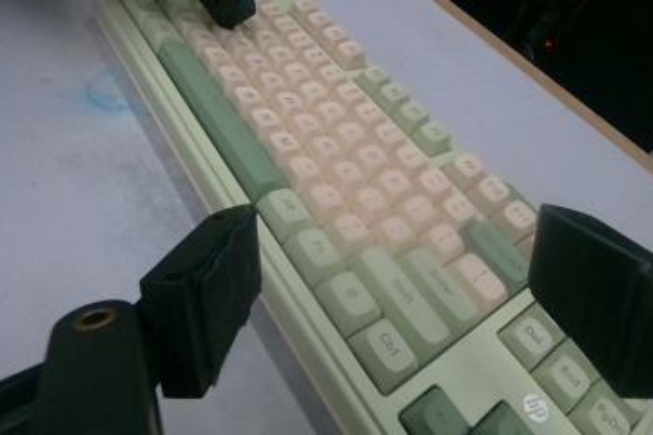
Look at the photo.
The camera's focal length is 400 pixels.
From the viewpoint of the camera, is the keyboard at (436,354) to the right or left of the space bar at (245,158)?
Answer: right
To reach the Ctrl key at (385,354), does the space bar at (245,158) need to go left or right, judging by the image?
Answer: right
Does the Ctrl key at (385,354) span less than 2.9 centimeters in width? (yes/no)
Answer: yes
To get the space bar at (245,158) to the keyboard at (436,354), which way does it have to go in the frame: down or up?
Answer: down
